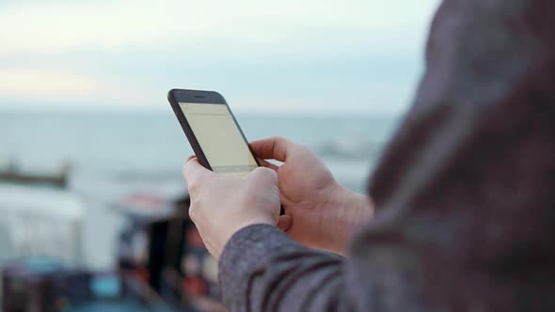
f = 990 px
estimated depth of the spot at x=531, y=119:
55 cm
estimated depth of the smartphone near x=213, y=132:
91 cm
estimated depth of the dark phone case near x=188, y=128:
89 cm
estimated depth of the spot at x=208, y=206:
72 cm
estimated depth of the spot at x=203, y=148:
88 cm
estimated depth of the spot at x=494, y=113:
55 cm
